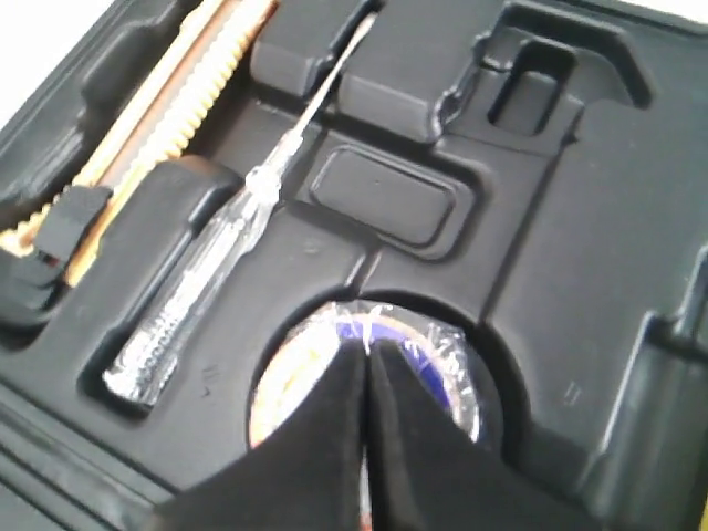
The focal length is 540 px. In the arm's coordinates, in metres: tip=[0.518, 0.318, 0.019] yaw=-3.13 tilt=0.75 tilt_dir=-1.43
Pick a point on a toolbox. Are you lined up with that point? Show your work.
Toolbox: at (597, 199)
Going straight down, the gripper lands at: (361, 398)
Gap right in the picture ≈ 0.060 m
Gap up in the picture ≈ 0.048 m
Picture right, in the arm's axes = (cos(yaw), sin(yaw)) = (cos(-3.13), sin(-3.13)) = (-1.000, -0.012)
Picture up, in the arm's axes = (-sin(yaw), cos(yaw)) = (0.012, -1.000)
Move = gap right · picture right + gap up · picture up = 0.060 · (-1.000, -0.012) + 0.048 · (0.012, -1.000) = (-0.059, -0.049) m
Target = tip + move = (0.518, 0.318) + (-0.059, -0.049) = (0.459, 0.269) m
Length of the move = √((-0.059)² + (-0.049)²) = 0.077 m
Lined up (within 0.02 m)? 0.077 ≥ 0.02, so no
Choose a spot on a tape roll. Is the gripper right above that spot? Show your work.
Tape roll: at (443, 354)
Going straight down, the gripper lands at: (361, 398)
Gap right in the picture ≈ 0.018 m
Gap up in the picture ≈ 0.008 m
Picture right, in the arm's axes = (cos(yaw), sin(yaw)) = (cos(-3.13), sin(-3.13)) = (-1.000, -0.012)
Picture up, in the arm's axes = (-sin(yaw), cos(yaw)) = (0.012, -1.000)
Move = gap right · picture right + gap up · picture up = 0.018 · (-1.000, -0.012) + 0.008 · (0.012, -1.000) = (-0.018, -0.008) m
Target = tip + move = (0.518, 0.318) + (-0.018, -0.008) = (0.500, 0.310) m
Length of the move = √((-0.018)² + (-0.008)²) = 0.01970 m
Lined up (within 0.02 m)? 0.01970 < 0.02, so yes
